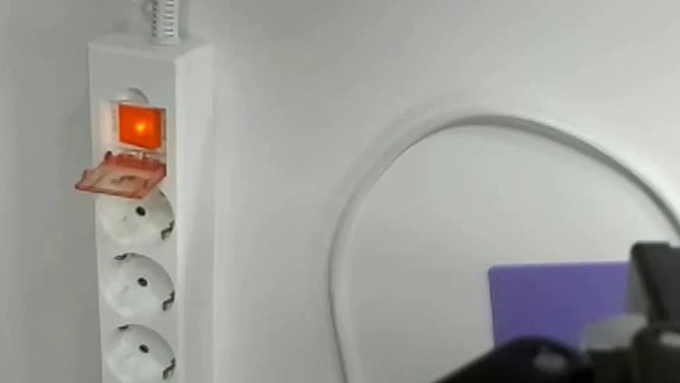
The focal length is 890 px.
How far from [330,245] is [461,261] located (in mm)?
74

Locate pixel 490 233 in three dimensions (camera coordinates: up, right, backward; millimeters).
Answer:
(-23, 81, -476)

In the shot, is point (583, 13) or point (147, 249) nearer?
point (583, 13)

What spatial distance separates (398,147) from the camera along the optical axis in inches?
18.70

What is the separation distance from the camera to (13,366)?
59.1 cm

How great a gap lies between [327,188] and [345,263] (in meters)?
0.04

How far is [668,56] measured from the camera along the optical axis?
1.377ft

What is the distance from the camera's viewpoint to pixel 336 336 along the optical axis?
20.61 inches

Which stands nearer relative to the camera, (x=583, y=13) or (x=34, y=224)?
(x=583, y=13)

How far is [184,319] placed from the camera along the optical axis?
19.90 inches

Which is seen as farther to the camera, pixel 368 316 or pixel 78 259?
pixel 78 259

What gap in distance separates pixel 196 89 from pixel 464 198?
0.15 m

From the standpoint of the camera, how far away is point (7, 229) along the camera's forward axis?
1.829 ft

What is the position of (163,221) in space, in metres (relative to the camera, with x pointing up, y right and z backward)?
(-0.016, -0.090, -0.493)

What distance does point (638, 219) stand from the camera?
1.475ft

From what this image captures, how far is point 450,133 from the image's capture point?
1.523ft

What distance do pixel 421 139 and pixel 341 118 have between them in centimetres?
4.4

